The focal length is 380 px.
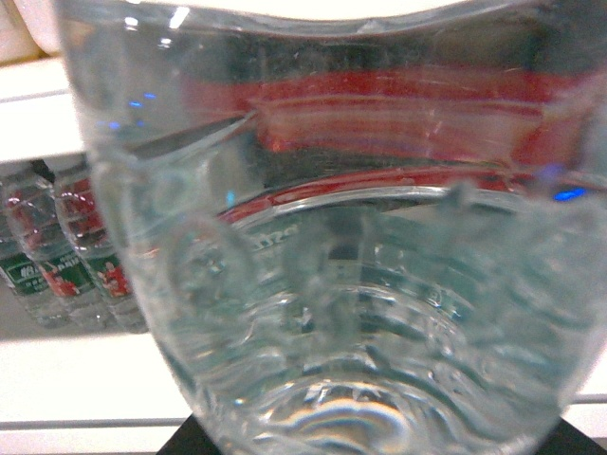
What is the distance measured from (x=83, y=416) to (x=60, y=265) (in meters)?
0.151

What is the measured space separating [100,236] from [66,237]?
4.0 centimetres

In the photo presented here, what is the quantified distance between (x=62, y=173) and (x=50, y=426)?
242 millimetres

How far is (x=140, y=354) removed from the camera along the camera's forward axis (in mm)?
412

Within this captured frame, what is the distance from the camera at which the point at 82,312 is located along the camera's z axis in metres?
0.429

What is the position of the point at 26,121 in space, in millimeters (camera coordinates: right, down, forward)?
(-148, -59, 197)

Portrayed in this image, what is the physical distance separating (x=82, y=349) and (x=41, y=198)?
0.580ft

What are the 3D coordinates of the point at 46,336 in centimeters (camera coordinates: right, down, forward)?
(-31.7, 12.2, 45.5)

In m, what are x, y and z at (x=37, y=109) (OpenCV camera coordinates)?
(-0.141, -0.065, 0.195)

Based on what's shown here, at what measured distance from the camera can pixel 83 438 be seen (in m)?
0.355

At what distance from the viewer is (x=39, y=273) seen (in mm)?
425

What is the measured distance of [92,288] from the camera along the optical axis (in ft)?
1.373

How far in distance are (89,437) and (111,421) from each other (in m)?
0.024

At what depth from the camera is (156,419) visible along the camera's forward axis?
0.348m

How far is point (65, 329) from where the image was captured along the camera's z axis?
46.0 centimetres

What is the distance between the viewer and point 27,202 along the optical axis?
0.365 m

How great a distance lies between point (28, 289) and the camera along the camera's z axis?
42.9cm
